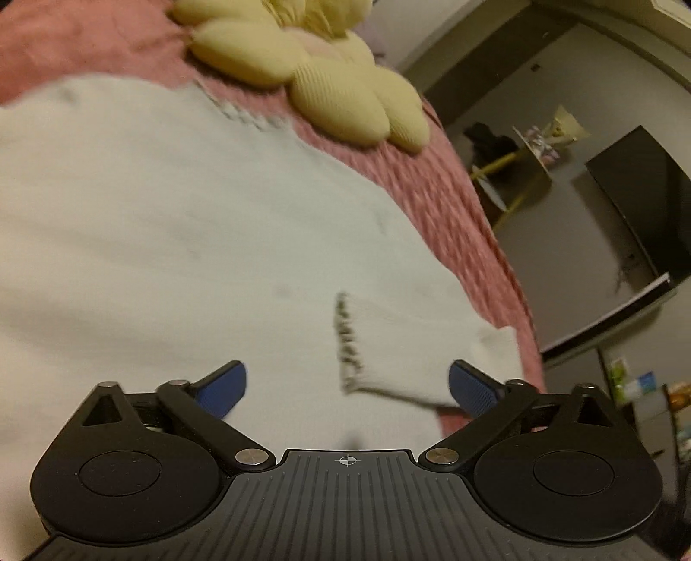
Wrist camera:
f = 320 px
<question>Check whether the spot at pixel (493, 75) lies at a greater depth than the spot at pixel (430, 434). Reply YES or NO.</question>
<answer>YES</answer>
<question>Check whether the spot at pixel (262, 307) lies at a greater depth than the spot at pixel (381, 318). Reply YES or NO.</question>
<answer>NO</answer>
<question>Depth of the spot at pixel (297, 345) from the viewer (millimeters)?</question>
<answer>Estimated at 205 mm.</answer>
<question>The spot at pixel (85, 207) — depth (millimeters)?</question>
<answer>Roughly 145 mm from the viewpoint.</answer>
